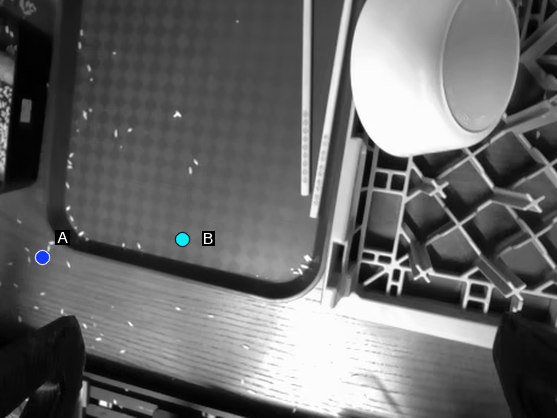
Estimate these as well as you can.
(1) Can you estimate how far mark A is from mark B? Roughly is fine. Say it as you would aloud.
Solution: Seven inches
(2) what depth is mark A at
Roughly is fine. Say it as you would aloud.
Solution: Seventeen inches
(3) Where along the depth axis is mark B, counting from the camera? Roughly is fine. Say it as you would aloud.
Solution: Fifteen inches
